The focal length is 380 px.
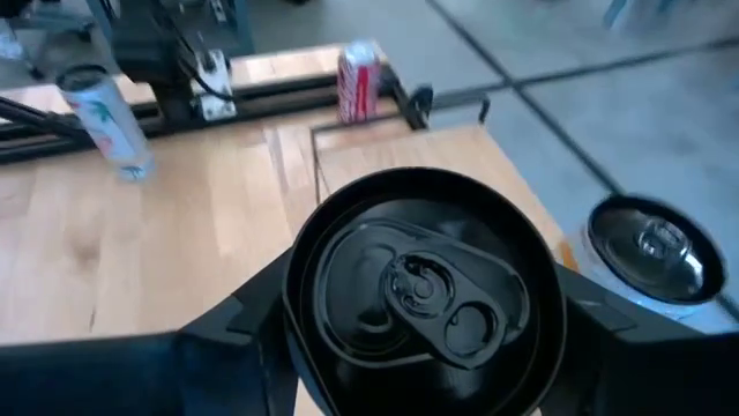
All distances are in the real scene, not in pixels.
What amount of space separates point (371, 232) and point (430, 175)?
19mm

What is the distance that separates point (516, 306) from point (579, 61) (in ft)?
8.657

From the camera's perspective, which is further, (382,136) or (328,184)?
(382,136)

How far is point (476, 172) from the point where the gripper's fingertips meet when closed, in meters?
0.305

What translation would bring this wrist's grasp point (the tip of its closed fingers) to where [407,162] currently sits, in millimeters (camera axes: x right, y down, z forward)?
(30, -67, 284)

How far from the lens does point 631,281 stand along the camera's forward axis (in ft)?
0.485

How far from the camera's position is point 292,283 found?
0.267 ft

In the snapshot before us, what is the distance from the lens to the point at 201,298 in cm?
44.5

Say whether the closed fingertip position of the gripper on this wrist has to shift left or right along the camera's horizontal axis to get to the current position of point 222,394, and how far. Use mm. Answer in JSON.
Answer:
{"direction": "left", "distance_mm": 32}

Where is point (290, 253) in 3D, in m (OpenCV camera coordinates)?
(-0.016, 0.009, 0.080)

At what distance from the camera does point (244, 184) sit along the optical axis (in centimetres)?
55.5

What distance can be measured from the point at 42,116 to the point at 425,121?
0.566 meters

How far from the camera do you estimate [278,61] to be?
74.3cm

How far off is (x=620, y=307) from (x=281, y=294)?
0.067 meters

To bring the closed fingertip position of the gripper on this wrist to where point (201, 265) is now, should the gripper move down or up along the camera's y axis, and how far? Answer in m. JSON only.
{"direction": "down", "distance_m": 0.052}

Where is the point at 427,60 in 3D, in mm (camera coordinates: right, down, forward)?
(340, -841, 2124)

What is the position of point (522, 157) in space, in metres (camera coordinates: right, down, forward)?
(0.699, -0.232, 1.693)

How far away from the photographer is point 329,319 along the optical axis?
75mm

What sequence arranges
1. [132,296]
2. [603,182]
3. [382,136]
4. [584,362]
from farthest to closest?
[603,182]
[382,136]
[132,296]
[584,362]

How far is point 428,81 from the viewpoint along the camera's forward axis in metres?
1.997

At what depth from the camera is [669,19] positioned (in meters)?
2.641

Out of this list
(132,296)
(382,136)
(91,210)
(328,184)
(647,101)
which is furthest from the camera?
(647,101)

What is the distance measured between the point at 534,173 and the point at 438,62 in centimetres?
88.6

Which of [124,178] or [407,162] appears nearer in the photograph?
[407,162]

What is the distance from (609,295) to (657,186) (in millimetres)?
2000

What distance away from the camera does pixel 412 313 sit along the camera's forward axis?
7.2cm
